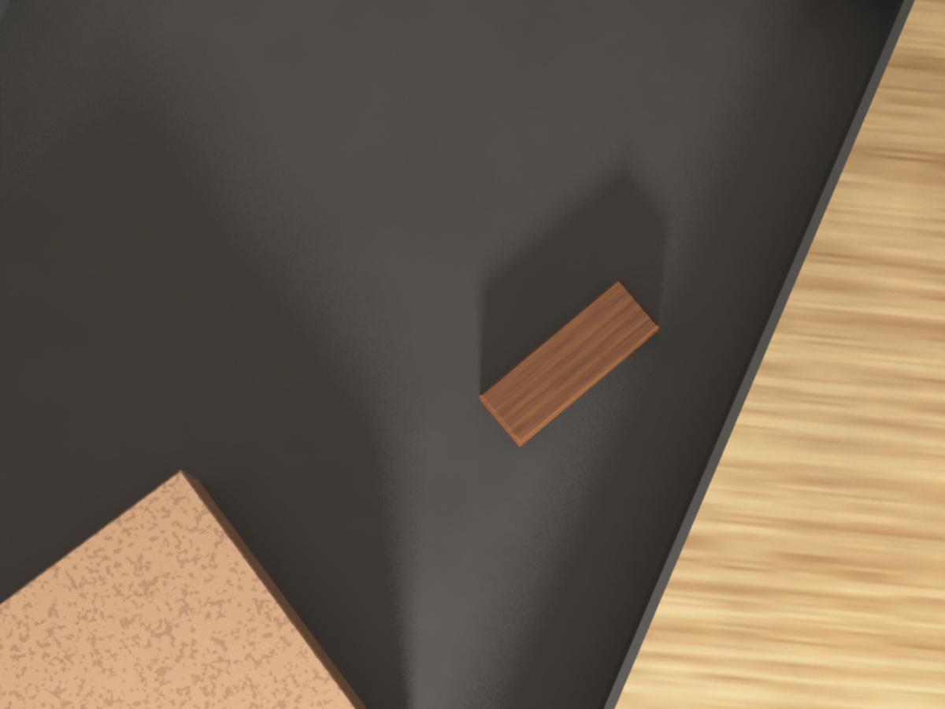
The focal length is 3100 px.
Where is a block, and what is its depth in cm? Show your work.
Pixel: (568, 362)
Edge pixels: (498, 421), (639, 303)
Size in pixels = sqrt((639 - 498)^2 + (421 - 303)^2) = 184 px
Real size: about 8.6 cm
Depth = focal length * real size / size in pixels = 3100 * 8.6 / 184 = 144.9 cm
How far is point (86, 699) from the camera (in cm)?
137.0
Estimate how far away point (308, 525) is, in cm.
145.8
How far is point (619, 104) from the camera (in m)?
1.477
